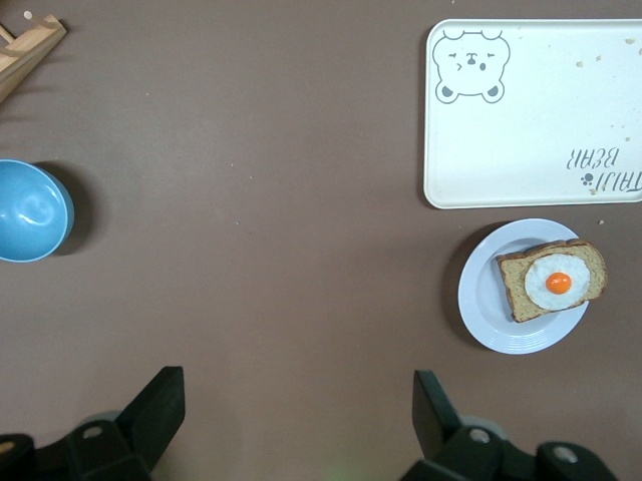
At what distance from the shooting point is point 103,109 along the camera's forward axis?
0.536 m

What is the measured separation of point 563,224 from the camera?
2.037 feet

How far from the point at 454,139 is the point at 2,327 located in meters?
0.736

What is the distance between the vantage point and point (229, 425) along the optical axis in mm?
640

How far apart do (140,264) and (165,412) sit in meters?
0.497

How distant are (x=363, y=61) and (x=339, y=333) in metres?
0.411

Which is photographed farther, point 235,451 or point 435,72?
point 235,451

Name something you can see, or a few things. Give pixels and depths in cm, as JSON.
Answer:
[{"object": "plate", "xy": [479, 302], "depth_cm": 61.4}, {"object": "egg slice", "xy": [553, 280], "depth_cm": 57.7}]

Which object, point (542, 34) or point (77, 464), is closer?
point (77, 464)

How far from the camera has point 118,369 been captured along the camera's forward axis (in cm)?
60.7

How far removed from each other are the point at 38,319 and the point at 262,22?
54.7 cm

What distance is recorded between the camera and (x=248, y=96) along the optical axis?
54.8 cm

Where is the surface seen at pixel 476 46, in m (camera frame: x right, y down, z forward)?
(0.221, -0.287, 0.558)

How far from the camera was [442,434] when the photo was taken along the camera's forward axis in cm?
11.4

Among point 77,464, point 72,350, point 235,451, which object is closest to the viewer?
point 77,464

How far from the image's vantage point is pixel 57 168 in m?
0.546

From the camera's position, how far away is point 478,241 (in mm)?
615

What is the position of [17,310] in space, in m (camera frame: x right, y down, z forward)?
(-0.460, 0.098, 0.578)
